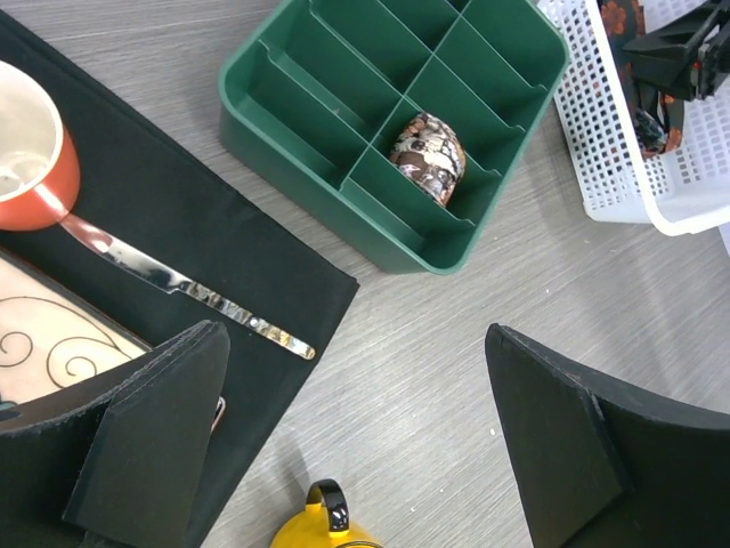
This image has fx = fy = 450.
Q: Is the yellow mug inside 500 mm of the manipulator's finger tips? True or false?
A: True.
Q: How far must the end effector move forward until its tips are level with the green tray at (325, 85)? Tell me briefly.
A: Estimated 328 mm.
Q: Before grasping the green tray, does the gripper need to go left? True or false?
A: True.
